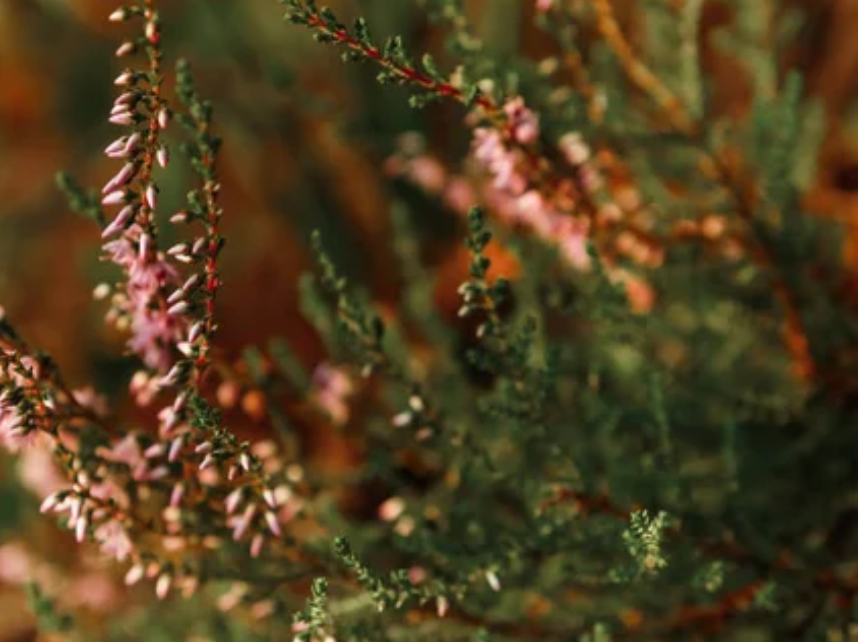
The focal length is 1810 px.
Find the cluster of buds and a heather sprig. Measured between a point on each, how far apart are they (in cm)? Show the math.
Cluster of buds: at (535, 177), depth ≈ 23.3 cm
Heather sprig: at (173, 281), depth ≈ 21.8 cm
Offset across the image ≈ 4.8 cm
Depth offset = 23.3 − 21.8 = 1.5 cm
Distance = √(offset across the image² + depth offset²) = √(4.8² + 1.5²) = 5.0 cm
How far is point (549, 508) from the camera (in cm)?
22.6
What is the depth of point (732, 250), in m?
0.269
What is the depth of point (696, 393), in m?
0.267
